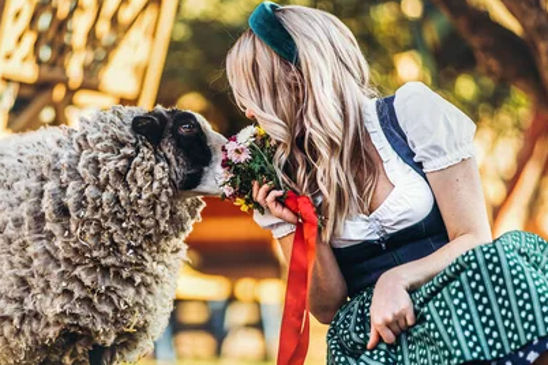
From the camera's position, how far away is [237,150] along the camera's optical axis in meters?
3.02

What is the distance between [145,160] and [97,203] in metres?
0.22

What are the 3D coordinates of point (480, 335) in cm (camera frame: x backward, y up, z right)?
(-256, -38, 51)

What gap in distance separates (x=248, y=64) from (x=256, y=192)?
38 cm

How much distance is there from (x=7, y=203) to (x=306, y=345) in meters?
1.24

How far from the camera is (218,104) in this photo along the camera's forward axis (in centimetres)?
1378

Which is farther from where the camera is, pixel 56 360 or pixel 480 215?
pixel 56 360

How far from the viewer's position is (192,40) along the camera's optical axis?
12576 millimetres

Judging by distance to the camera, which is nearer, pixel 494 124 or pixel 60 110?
pixel 60 110

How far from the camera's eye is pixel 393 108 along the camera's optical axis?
303cm

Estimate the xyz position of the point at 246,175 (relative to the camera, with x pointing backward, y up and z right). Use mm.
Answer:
(-2993, 22, -81)

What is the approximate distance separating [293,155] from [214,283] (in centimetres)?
569

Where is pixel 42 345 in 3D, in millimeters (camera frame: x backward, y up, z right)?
(-3416, -544, -772)

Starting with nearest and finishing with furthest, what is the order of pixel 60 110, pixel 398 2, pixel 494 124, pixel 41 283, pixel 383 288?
pixel 383 288 < pixel 41 283 < pixel 60 110 < pixel 398 2 < pixel 494 124

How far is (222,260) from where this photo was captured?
666 inches

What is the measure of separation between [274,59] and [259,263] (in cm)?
1377

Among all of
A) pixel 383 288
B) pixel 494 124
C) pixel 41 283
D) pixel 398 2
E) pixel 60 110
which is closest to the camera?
pixel 383 288

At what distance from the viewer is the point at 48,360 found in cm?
354

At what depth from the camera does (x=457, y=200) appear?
2.89 meters

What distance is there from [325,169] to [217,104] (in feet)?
35.7

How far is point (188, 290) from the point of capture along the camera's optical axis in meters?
8.33

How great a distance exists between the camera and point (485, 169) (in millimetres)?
12810

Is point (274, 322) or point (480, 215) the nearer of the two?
point (480, 215)
